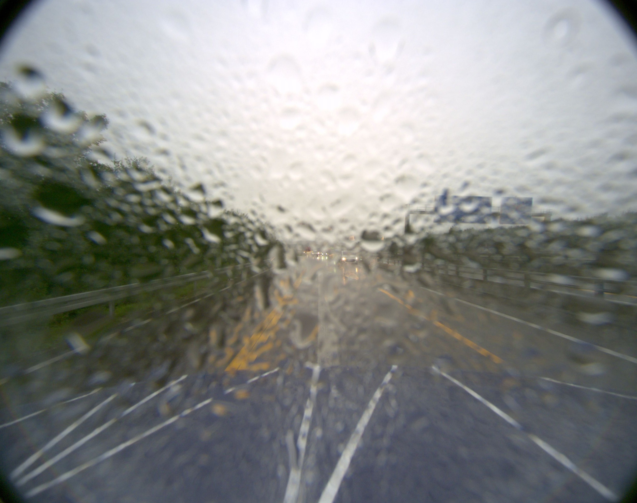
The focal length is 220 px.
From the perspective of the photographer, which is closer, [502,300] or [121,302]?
[121,302]

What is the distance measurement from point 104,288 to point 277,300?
7195 millimetres

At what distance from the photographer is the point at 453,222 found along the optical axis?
35001 millimetres

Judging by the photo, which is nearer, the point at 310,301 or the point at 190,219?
the point at 310,301

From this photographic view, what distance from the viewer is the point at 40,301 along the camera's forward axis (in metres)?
6.67

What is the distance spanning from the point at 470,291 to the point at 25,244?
13933 millimetres

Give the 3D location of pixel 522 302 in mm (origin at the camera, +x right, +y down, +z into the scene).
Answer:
(5435, 1305, 5985)

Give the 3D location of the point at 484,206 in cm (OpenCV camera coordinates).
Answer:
(2586, -745, 3504)

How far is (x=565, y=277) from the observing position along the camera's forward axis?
11.9m

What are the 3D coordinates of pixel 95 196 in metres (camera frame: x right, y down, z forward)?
(-9.49, -2.43, 9.45)

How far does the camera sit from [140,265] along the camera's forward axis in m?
11.5

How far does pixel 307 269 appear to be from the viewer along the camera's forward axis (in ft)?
67.3

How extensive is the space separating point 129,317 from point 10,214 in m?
5.26

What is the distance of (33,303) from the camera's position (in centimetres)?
660

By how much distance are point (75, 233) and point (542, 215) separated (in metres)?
52.7

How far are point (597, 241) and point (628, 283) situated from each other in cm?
3191

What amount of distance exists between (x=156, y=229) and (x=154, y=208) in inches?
49.9

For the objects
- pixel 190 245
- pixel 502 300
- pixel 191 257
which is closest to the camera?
pixel 502 300

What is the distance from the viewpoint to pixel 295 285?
36.3ft

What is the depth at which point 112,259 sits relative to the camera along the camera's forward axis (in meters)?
9.47

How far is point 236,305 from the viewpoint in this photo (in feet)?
23.9

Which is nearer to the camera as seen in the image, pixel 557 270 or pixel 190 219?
pixel 557 270

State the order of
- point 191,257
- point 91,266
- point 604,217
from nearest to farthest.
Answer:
1. point 91,266
2. point 191,257
3. point 604,217
